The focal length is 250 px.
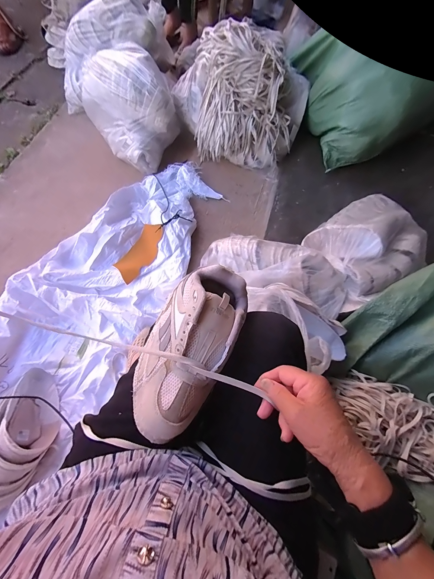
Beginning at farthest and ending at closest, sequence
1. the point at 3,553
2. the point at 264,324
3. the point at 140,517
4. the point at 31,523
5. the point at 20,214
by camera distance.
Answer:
the point at 20,214 > the point at 264,324 > the point at 140,517 > the point at 31,523 > the point at 3,553

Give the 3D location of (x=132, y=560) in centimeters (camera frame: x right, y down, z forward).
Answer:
(-6.4, 20.5, 17.9)

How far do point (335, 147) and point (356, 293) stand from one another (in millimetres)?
699

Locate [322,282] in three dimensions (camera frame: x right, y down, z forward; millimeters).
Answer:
(295, -16, 694)

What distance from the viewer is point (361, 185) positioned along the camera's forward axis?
1.056m

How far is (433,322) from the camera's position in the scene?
0.567m

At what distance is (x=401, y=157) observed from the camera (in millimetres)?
1111

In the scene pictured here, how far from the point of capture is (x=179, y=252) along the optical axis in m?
0.867

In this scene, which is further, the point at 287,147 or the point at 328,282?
the point at 287,147

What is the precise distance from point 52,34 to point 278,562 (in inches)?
97.37

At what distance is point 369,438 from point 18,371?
3.130 feet

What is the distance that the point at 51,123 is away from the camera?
1.306 m

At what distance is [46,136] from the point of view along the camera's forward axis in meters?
1.253

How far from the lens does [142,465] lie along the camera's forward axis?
289 mm

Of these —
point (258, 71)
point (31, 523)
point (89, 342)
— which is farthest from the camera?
point (258, 71)

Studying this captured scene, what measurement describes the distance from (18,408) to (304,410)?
739mm

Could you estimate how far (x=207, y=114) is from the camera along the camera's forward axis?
0.987m

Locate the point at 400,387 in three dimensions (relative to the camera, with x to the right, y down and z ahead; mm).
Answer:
(455, 245, 612)

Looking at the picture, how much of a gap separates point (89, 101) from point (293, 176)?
3.103 feet

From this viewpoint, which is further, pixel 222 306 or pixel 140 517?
pixel 222 306

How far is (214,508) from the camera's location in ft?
0.884

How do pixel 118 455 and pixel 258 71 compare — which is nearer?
pixel 118 455

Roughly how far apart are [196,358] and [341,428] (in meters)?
0.174
